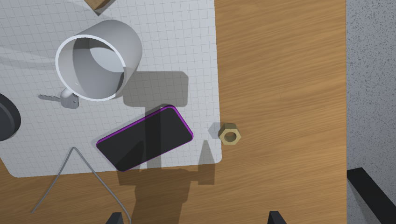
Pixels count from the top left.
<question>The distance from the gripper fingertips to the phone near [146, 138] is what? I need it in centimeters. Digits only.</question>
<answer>31.3</answer>
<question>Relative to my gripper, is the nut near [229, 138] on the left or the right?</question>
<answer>right</answer>
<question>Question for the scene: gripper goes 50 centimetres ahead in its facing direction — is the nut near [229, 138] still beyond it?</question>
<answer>No</answer>
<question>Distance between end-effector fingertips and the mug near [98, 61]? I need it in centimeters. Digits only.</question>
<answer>30.7</answer>
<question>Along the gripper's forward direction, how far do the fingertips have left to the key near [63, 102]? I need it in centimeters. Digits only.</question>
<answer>27.4</answer>
